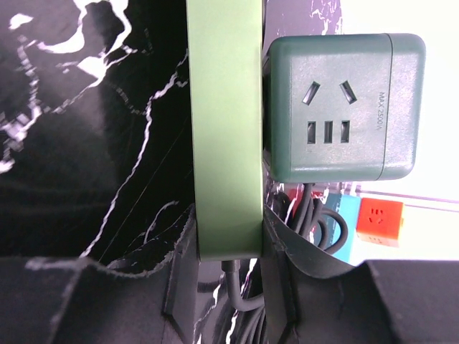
> Which way does the green strip slide in the picture if it's pulled toward the dark cube near (x=336, y=107), left or right? Format: JSON
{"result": "right"}
> Would sliding the dark cube near (x=336, y=107) a little rightward in the image bring it nearer to the green strip? Format: JSON
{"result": "no"}
